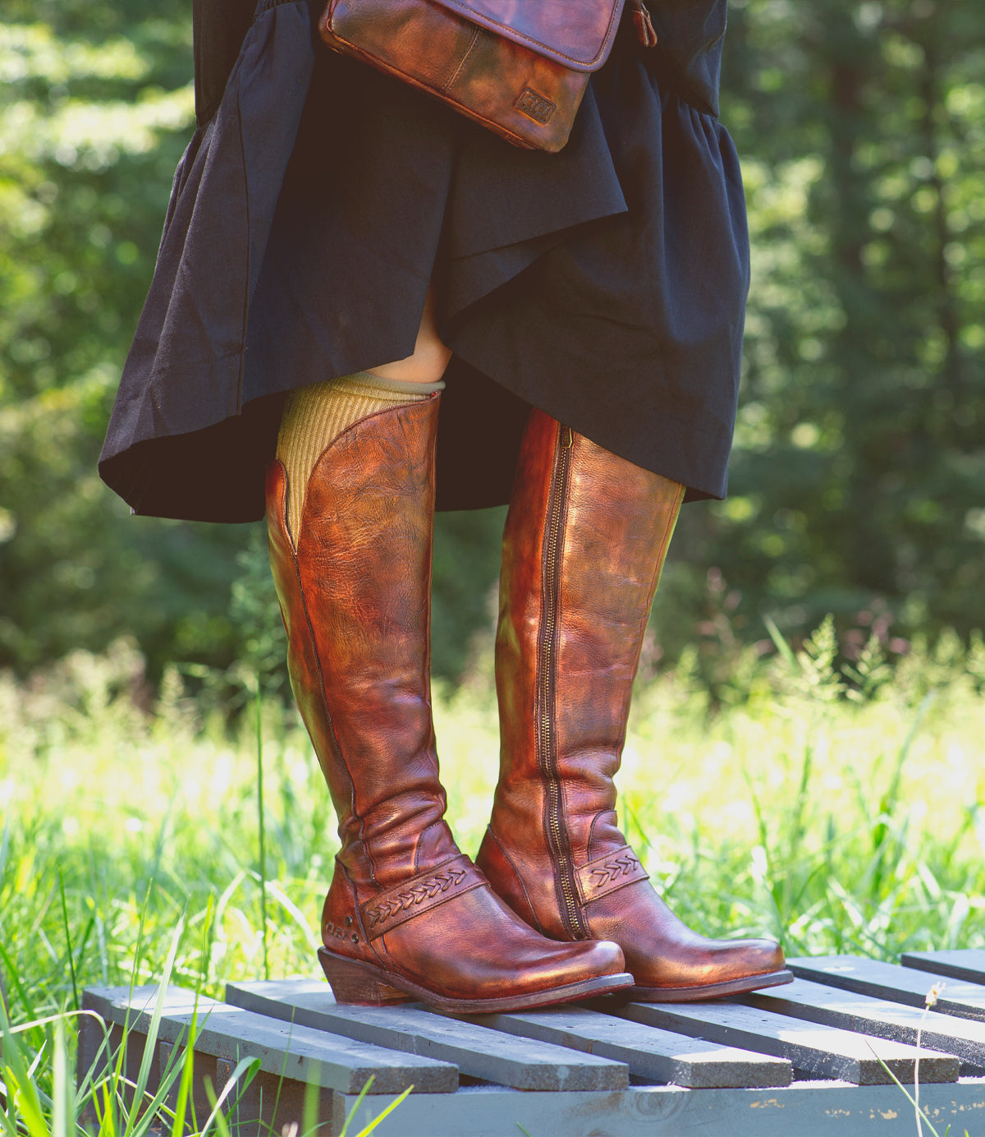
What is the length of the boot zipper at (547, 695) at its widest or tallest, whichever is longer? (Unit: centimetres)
approx. 43 centimetres
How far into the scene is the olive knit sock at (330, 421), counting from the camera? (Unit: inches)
approx. 65 inches
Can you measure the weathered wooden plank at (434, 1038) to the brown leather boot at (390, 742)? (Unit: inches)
approx. 10 inches
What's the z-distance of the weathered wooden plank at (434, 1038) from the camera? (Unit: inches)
approx. 60 inches
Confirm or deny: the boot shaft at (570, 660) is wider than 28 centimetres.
no
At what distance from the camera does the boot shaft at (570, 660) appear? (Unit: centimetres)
approx. 170 centimetres
